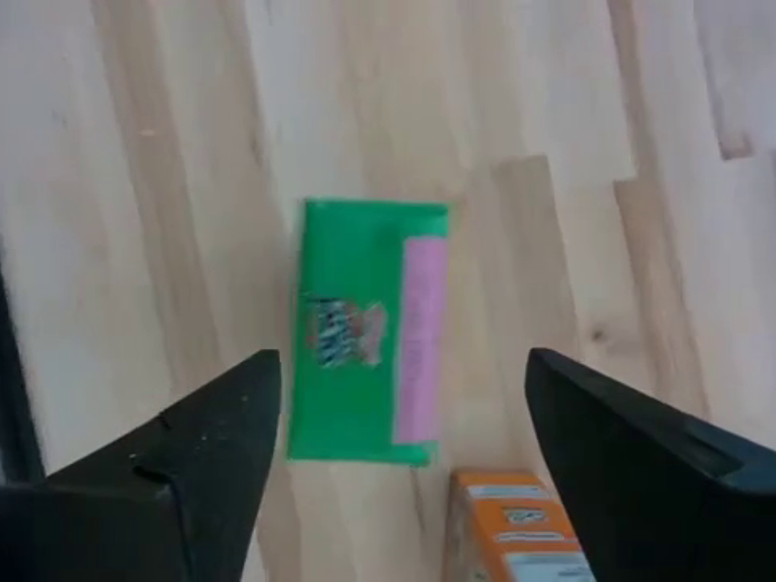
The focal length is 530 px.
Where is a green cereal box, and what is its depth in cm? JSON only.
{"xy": [371, 375], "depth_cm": 14.1}
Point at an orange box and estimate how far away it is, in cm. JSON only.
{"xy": [522, 526], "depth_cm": 20.9}
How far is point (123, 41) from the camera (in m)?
0.26
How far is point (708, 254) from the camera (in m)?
0.27
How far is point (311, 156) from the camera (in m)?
0.26
